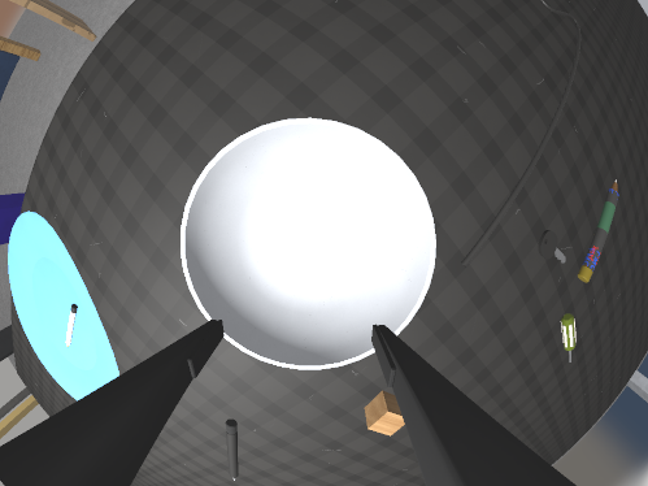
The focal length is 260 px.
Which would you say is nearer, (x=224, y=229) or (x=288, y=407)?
(x=224, y=229)

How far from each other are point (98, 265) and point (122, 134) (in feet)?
0.391

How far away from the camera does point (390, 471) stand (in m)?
0.214

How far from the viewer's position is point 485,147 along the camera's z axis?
149 mm

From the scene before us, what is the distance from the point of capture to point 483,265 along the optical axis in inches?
6.49

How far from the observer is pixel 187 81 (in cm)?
14.1

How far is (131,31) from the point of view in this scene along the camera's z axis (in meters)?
0.128

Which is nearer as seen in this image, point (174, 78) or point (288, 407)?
point (174, 78)

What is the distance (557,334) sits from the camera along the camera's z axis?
0.587ft

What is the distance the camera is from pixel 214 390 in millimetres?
188

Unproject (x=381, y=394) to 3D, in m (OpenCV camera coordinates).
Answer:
(0.048, 0.126, 0.183)

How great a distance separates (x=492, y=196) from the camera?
0.510 ft

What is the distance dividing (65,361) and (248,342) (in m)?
0.328

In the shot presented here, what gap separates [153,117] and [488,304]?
29.8 centimetres

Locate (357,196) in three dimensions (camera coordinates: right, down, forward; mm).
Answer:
(20, -27, 149)

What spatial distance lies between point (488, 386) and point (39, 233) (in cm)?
49.1

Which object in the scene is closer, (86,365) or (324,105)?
(324,105)
